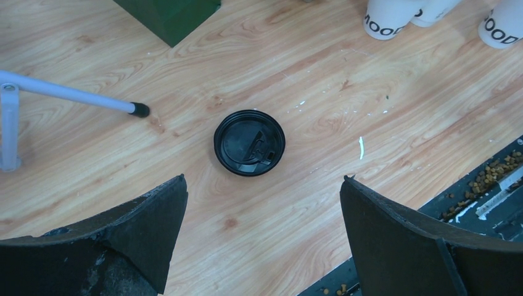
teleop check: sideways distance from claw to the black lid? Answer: Left 0.9 inches.
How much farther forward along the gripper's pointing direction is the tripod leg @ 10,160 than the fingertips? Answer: 3.7 inches.
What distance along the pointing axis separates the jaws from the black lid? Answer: 6.3 inches.
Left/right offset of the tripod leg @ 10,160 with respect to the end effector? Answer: Left 11.1 inches.
